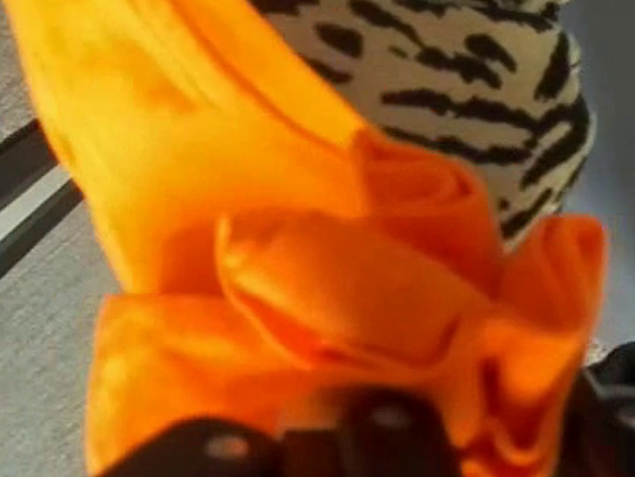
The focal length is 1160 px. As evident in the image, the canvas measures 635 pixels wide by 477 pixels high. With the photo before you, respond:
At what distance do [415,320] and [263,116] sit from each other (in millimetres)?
34

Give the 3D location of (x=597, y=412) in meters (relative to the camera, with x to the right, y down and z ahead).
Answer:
(0.032, 0.020, 0.135)

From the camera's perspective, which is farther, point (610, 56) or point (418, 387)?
point (610, 56)

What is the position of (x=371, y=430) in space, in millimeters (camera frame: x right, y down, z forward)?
(6, 21, 127)

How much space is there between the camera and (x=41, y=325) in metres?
1.636

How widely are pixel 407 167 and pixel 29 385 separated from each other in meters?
1.596

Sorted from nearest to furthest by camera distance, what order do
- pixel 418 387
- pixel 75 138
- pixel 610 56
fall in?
pixel 418 387
pixel 75 138
pixel 610 56

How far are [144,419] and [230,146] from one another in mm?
39

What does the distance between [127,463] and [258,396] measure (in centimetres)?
3.5

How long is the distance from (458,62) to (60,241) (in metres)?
1.395

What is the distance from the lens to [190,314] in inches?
6.16

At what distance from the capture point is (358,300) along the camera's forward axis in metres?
0.143

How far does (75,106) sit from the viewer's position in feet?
0.528

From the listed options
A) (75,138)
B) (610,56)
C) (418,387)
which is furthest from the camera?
(610,56)

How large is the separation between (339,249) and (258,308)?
1.3cm

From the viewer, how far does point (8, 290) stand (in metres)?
1.624

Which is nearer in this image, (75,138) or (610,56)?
(75,138)

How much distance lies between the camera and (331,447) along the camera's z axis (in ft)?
0.425

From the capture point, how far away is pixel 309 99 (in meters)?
0.155

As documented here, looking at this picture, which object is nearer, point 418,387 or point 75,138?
point 418,387

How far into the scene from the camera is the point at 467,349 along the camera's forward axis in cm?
14.0

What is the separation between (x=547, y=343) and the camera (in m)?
0.142

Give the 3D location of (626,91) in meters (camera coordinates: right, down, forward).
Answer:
(0.175, -0.084, 0.672)
